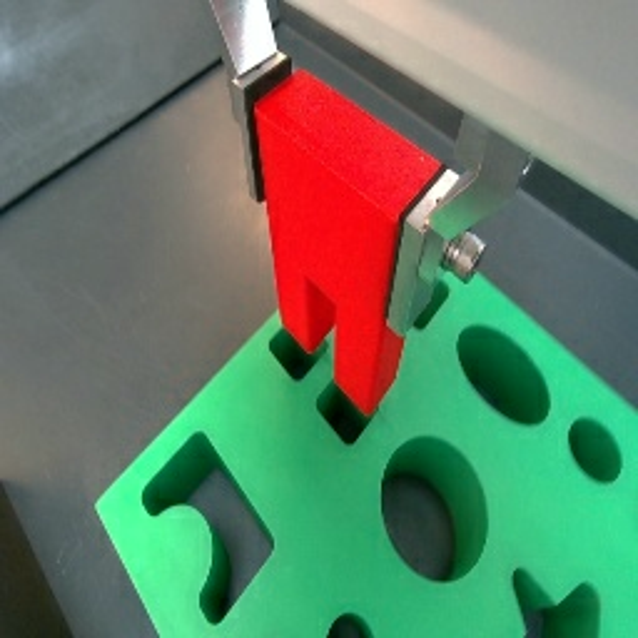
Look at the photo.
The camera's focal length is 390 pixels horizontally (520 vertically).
Prompt: If I'm looking through this camera, how far away is the surface at (215, 85)? Give it in mm. Spell it out.
Response: four hundred seventeen millimetres

Prompt: Judge whether the surface at (71, 203) lies more than 200 millimetres away from the camera. (yes/no)
Response: yes

Prompt: Tell me how far into the scene the surface at (53, 611) sits, measured from the camera. Give it in mm. Spell it out.
Response: two hundred thirteen millimetres

Prompt: Depth estimate for the surface at (88, 312), please. Give it in mm. Spell it out.
Response: two hundred ninety-six millimetres

